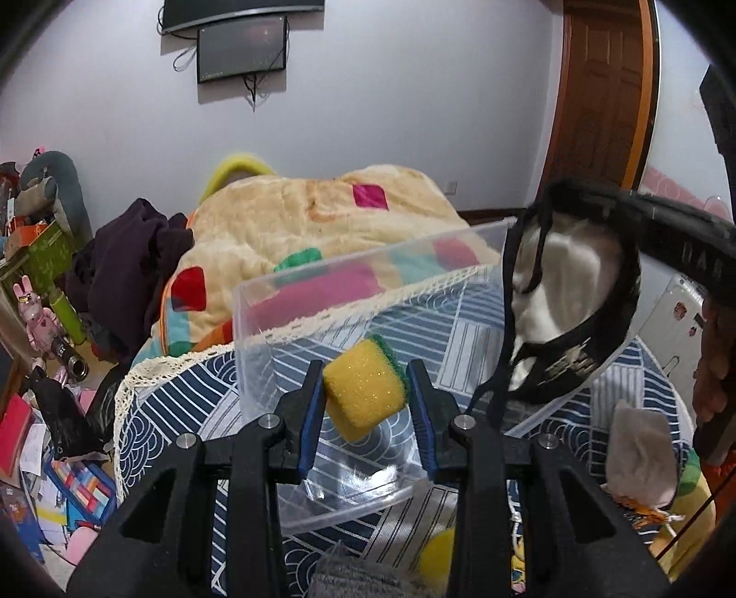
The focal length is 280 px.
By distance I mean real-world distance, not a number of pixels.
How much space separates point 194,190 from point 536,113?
7.590 ft

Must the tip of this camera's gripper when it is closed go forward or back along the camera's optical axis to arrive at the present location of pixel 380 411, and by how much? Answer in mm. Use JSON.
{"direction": "back", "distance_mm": 33}

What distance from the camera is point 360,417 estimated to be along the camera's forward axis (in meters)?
0.097

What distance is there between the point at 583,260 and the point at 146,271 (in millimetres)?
615

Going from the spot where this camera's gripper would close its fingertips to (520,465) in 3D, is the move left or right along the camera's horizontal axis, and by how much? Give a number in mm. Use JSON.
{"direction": "right", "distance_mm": 42}

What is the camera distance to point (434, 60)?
3.612 ft

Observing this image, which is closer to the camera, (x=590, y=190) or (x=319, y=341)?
(x=590, y=190)

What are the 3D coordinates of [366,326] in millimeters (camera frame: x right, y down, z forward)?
(-2, 25, 248)

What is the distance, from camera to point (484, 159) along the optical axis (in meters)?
1.652

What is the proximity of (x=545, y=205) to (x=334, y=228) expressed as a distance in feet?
1.559

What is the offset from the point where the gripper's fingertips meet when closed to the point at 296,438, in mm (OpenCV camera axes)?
(-20, 5, -60)

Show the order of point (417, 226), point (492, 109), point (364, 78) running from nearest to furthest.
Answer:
point (417, 226) → point (364, 78) → point (492, 109)

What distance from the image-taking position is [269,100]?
1.008 m

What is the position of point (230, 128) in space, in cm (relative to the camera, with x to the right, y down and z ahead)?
(-63.5, -77.9, 102.3)

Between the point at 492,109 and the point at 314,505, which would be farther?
the point at 492,109

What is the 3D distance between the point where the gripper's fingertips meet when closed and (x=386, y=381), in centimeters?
3.0

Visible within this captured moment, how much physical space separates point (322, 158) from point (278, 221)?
0.914 m

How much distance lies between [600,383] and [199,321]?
567mm

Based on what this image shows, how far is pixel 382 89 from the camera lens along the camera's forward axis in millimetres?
1152

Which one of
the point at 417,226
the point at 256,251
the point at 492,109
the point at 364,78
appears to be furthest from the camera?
the point at 492,109

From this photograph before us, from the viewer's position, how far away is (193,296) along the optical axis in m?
0.444

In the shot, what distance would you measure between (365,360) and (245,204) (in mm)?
599

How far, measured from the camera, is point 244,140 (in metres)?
1.090

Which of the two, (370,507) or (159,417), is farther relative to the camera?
(159,417)

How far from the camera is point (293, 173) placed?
1.299 m

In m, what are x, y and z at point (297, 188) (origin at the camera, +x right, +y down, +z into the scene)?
(-0.170, -0.260, 0.628)

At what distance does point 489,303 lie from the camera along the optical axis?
0.867 ft
